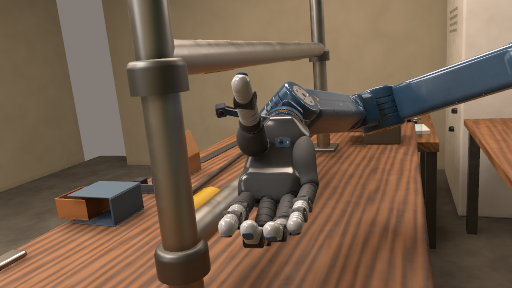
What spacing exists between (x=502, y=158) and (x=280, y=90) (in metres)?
1.41

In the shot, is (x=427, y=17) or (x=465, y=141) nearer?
(x=465, y=141)

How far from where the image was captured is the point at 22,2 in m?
4.81

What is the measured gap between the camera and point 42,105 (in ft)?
16.62

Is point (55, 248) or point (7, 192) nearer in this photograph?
point (55, 248)

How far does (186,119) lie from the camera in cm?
483.9

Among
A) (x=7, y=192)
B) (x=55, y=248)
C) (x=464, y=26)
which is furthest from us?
(x=7, y=192)

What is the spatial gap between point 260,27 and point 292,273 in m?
3.76

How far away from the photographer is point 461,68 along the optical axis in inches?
35.04

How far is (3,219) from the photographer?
11.938ft

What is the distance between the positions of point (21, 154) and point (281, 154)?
5.08 metres

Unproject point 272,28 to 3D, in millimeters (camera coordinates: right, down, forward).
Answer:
(174, -1219, 4231)

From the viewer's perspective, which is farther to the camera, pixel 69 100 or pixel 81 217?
pixel 69 100

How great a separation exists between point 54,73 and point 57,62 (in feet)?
0.53

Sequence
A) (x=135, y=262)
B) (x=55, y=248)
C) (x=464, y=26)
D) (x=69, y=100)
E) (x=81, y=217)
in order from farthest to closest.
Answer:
(x=69, y=100) > (x=464, y=26) > (x=81, y=217) > (x=55, y=248) > (x=135, y=262)

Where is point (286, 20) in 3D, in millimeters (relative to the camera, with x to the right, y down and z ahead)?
(317, -1283, 4162)

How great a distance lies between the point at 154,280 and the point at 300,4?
3.71 metres

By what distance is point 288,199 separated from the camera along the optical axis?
0.52m

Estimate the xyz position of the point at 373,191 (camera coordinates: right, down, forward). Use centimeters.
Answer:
(36.8, 14.9, 125.5)

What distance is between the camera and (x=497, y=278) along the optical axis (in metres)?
2.11

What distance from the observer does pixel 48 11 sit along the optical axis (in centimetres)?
516.0

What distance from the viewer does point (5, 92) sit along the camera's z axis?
4.60 m

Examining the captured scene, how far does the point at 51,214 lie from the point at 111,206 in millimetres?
2952
